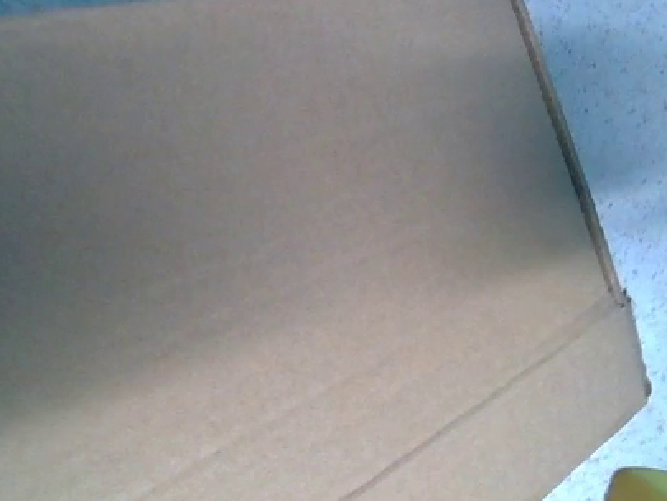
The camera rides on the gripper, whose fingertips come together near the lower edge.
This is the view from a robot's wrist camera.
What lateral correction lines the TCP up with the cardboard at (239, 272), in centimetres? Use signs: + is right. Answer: -1.5
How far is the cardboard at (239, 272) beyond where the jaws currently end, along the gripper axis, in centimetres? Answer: 9.7
